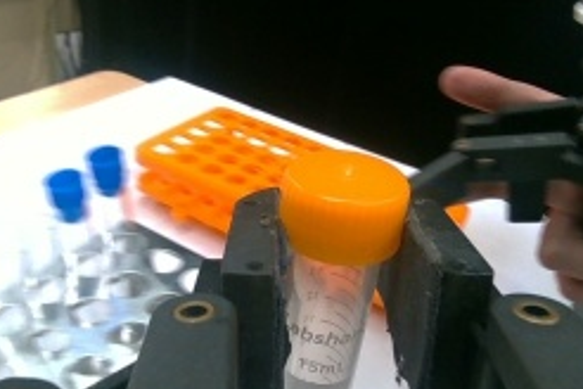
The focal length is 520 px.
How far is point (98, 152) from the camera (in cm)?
22.8
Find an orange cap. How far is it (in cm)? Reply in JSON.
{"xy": [344, 202], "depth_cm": 9.2}
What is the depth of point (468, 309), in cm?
8.0
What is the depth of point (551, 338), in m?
0.068
